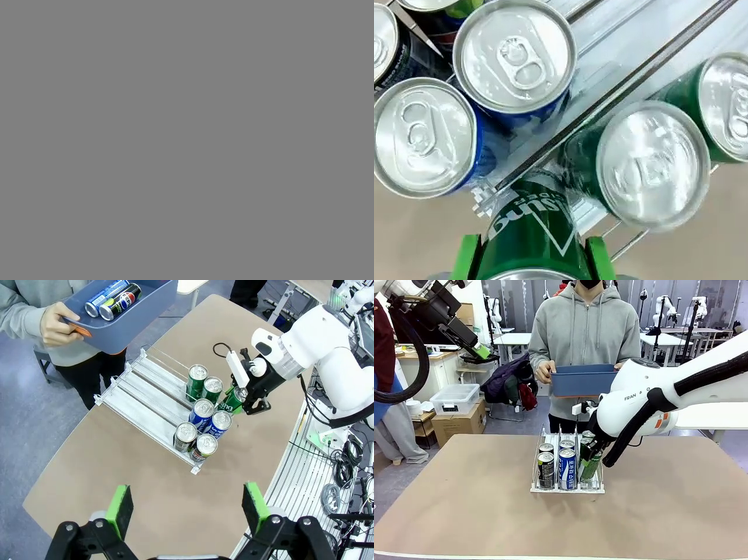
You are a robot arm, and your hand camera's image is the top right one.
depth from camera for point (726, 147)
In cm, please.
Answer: 13.5 centimetres.
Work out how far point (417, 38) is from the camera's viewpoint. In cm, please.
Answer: 17.1 centimetres.
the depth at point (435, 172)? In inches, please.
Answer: 5.0 inches.
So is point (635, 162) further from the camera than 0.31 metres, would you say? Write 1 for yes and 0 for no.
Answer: 0
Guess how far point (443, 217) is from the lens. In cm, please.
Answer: 26.4 centimetres.
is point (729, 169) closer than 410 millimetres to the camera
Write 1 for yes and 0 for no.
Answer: 1
